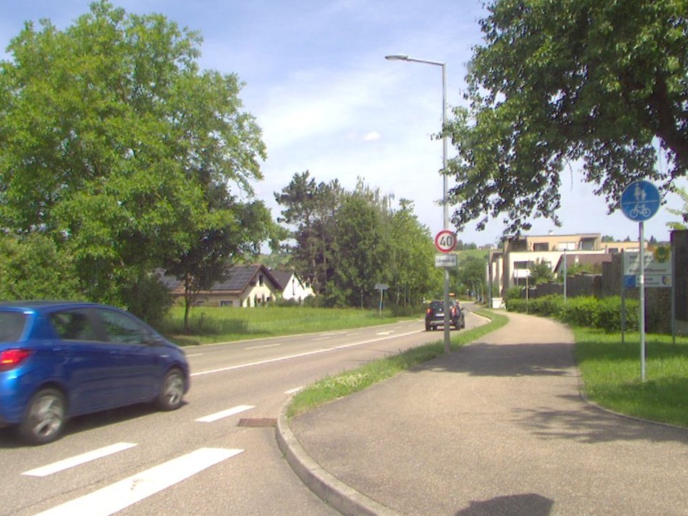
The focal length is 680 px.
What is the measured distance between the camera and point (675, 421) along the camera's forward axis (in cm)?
654

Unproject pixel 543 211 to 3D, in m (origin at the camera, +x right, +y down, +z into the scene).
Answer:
(3.93, -0.88, 13.55)

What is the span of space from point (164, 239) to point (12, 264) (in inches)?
258

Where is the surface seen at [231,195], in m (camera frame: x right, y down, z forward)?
(-4.85, -2.58, 29.36)

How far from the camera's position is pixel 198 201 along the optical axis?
22.9m

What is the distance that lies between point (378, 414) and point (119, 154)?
1790cm

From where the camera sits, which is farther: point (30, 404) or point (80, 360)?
point (80, 360)

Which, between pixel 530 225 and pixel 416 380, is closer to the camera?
pixel 416 380

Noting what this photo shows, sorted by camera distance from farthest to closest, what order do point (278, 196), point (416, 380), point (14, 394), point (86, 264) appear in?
point (278, 196) → point (86, 264) → point (416, 380) → point (14, 394)

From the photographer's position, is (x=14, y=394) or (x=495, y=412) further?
(x=495, y=412)

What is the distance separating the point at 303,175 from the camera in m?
69.7

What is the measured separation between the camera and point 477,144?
39.3 feet

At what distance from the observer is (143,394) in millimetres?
8806

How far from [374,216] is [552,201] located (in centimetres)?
5627

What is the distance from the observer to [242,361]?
17561mm

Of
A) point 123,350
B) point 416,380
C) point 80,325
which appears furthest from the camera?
point 416,380

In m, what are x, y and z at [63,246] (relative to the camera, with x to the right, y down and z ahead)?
(-9.90, -0.41, 23.91)

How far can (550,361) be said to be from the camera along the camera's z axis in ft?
50.1

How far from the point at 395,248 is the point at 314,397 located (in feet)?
209

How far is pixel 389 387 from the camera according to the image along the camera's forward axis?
10.9 meters

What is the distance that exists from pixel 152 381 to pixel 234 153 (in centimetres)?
1950

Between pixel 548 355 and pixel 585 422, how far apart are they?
1035 centimetres

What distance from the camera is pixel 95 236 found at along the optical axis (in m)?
21.1
